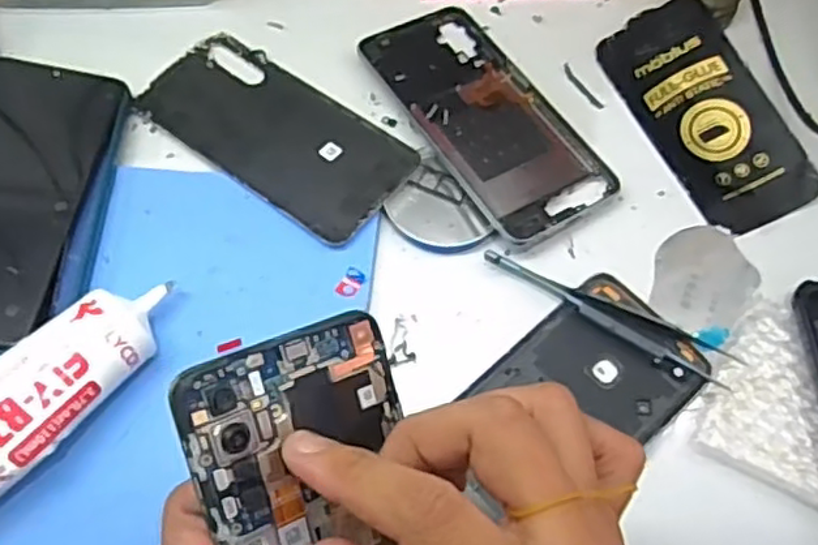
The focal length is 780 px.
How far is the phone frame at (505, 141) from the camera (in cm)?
43.6
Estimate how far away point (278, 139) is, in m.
0.420
